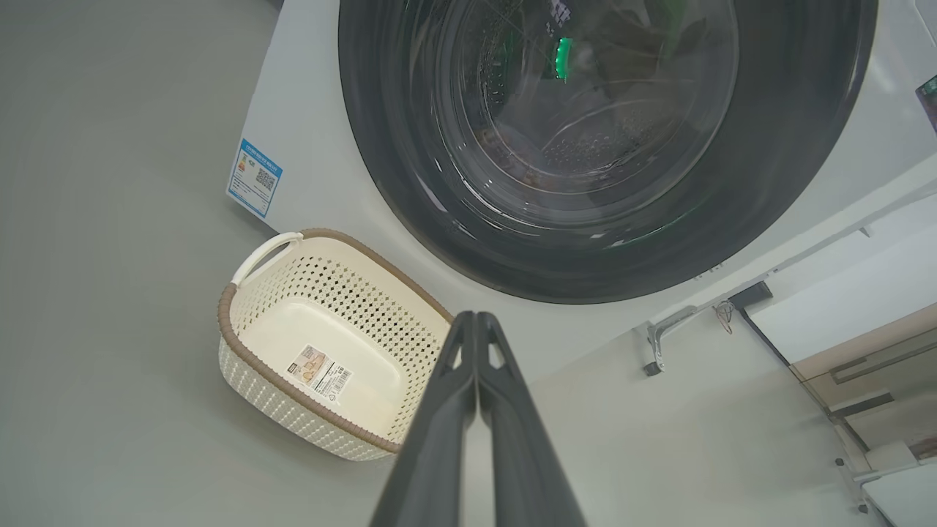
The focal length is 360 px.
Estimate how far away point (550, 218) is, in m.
0.47
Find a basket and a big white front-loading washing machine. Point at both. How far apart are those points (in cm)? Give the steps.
Basket: pixel (333, 326), depth ≈ 57.3 cm
Big white front-loading washing machine: pixel (567, 148), depth ≈ 44.7 cm
Difference across the image ≈ 41.8 cm
Depth difference = 57.3 − 44.7 = 12.6 cm
Straight-line distance = √(difference across the image² + depth difference²) = √(41.8² + 12.6²) = 43.7 cm
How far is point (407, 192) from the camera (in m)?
0.44
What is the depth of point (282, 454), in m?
0.44
